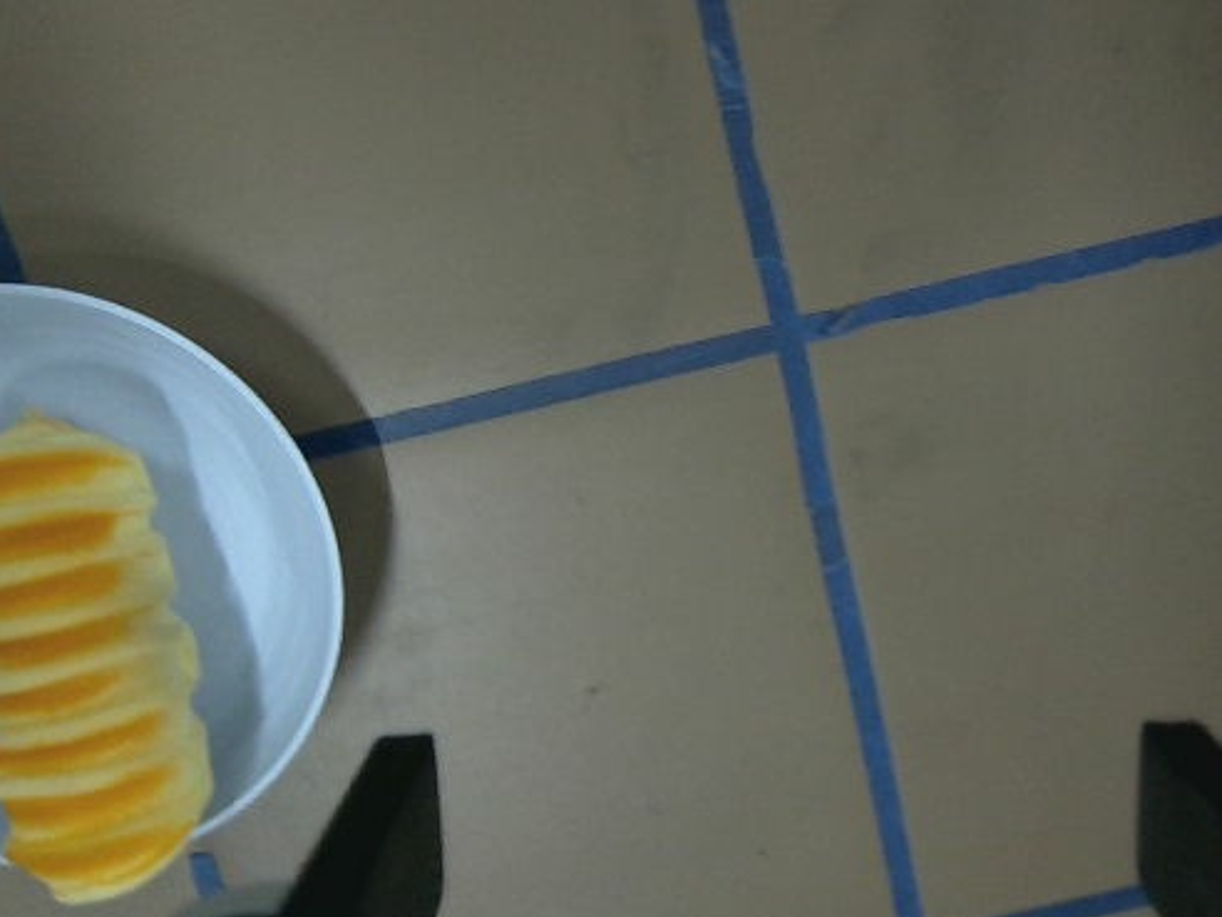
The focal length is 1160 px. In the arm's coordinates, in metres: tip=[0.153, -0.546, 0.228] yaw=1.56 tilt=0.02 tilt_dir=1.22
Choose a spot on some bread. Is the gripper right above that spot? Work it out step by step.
Bread: pixel (70, 649)
Where the gripper would land: (721, 429)
Offset right in the image ≈ -0.199 m
Offset up in the image ≈ -0.052 m
Image right, in the arm's axes = (cos(yaw), sin(yaw)) = (cos(1.56), sin(1.56)) = (0.011, 1.000)
Image up, in the arm's axes = (-sin(yaw), cos(yaw)) = (-1.000, 0.011)
Move = offset right * image right + offset up * image up = -0.199 * (0.011, 1.000) + (-0.052) * (-1.000, 0.011) = (0.050, -0.200) m
New position = tip + move = (0.153, -0.546) + (0.050, -0.200) = (0.203, -0.746) m
Length of the move = sqrt(0.050^2 + (-0.200)^2) = 0.206 m
Lined up (within 0.02 m)? 0.206 >= 0.02, so no
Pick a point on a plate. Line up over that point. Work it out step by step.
Plate: pixel (257, 488)
Where the gripper would land: (721, 429)
Offset right in the image ≈ -0.157 m
Offset up in the image ≈ -0.015 m
Image right, in the arm's axes = (cos(yaw), sin(yaw)) = (cos(1.56), sin(1.56)) = (0.011, 1.000)
Image up, in the arm's axes = (-sin(yaw), cos(yaw)) = (-1.000, 0.011)
Move = offset right * image right + offset up * image up = -0.157 * (0.011, 1.000) + (-0.015) * (-1.000, 0.011) = (0.013, -0.157) m
New position = tip + move = (0.153, -0.546) + (0.013, -0.157) = (0.166, -0.703) m
Length of the move = sqrt(0.013^2 + (-0.157)^2) = 0.158 m
Lined up already (within 0.02 m)? 0.158 >= 0.02, so no
